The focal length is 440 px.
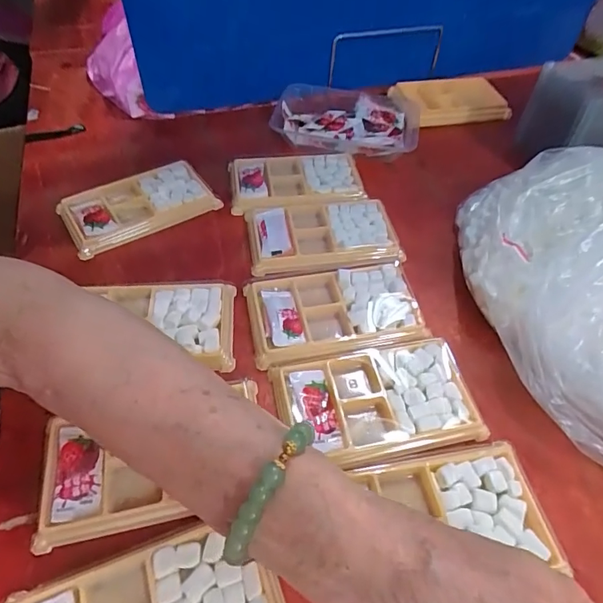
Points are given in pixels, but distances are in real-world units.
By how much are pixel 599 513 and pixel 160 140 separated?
20.91 inches

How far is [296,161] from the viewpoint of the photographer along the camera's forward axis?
0.475m

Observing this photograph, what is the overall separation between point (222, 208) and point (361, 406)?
24.3 centimetres

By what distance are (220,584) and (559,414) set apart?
227 mm

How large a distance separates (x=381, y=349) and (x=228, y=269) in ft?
0.500

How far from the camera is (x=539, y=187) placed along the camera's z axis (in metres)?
0.364

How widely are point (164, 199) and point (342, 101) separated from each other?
271mm

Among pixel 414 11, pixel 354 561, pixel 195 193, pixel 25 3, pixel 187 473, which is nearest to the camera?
pixel 354 561

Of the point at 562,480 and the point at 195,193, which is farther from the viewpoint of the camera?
the point at 195,193

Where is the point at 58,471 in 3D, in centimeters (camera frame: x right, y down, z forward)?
(-14.8, 10.3, 27.1)

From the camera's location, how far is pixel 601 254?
31.3 cm

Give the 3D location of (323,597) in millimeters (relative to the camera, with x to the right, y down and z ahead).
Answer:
(9, 116, 179)

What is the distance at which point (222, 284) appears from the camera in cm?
36.6

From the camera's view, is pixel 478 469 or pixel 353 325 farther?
pixel 353 325

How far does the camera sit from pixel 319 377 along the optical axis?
0.322m

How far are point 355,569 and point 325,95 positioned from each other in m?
0.538

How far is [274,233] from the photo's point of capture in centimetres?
40.5

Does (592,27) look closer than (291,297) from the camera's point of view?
No

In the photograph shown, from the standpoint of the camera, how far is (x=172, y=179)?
444 millimetres

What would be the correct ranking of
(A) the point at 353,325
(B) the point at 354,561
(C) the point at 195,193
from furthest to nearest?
(C) the point at 195,193
(A) the point at 353,325
(B) the point at 354,561

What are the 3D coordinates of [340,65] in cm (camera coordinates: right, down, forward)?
(5.7, -34.7, 64.3)

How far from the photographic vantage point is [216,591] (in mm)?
239

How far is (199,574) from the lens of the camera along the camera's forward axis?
24.4 centimetres
